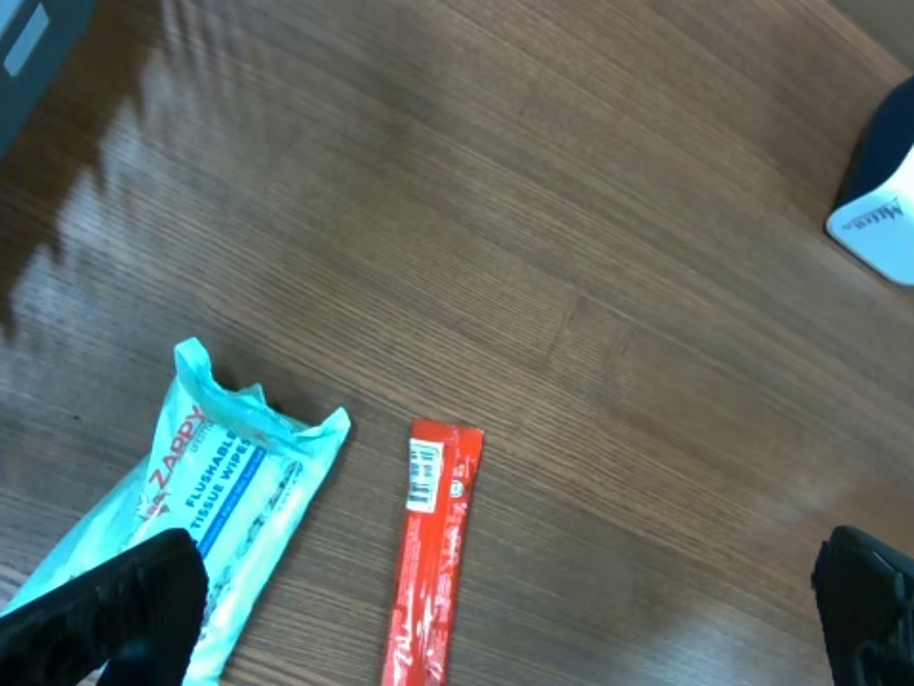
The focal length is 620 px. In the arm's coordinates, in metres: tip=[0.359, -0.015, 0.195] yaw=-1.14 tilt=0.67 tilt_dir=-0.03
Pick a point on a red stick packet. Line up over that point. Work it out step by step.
Red stick packet: pixel (446, 446)
Spot straight below the gripper: (364, 470)
Error right in the picture ≈ 0.037 m
Error up in the picture ≈ 0.012 m
Picture right, in the arm's axes = (cos(yaw), sin(yaw)) = (cos(-1.14), sin(-1.14)) = (0.418, -0.909)
Picture up, in the arm's axes = (-sin(yaw), cos(yaw)) = (0.909, 0.418)
Move = error right · picture right + error up · picture up = 0.037 · (0.418, -0.909) + 0.012 · (0.909, 0.418) = (0.026, -0.029) m
Goal = tip + move = (0.359, -0.015) + (0.026, -0.029) = (0.385, -0.044) m
Length of the move = √(0.026² + (-0.029)²) = 0.039 m
Lined up before the move (within 0.02 m)? 0.039 ≥ 0.02, so no
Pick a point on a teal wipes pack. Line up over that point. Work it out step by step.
Teal wipes pack: pixel (227, 479)
Spot straight below the gripper: (364, 470)
Error right in the picture ≈ -0.056 m
Error up in the picture ≈ -0.001 m
Picture right, in the arm's axes = (cos(yaw), sin(yaw)) = (cos(-1.14), sin(-1.14)) = (0.418, -0.909)
Picture up, in the arm's axes = (-sin(yaw), cos(yaw)) = (0.909, 0.418)
Move = error right · picture right + error up · picture up = -0.056 · (0.418, -0.909) + (-0.001) · (0.909, 0.418) = (-0.024, 0.050) m
Goal = tip + move = (0.359, -0.015) + (-0.024, 0.050) = (0.335, 0.035) m
Length of the move = √((-0.024)² + 0.050²) = 0.055 m
Lined up before the move (within 0.02 m)? 0.055 ≥ 0.02, so no
